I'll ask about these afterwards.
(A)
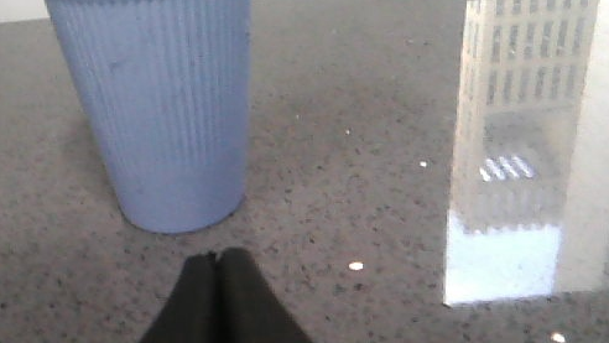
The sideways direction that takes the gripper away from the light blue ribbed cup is right.
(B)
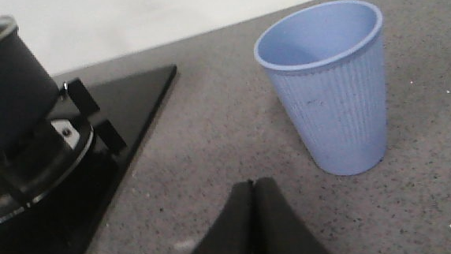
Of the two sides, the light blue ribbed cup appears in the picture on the right.
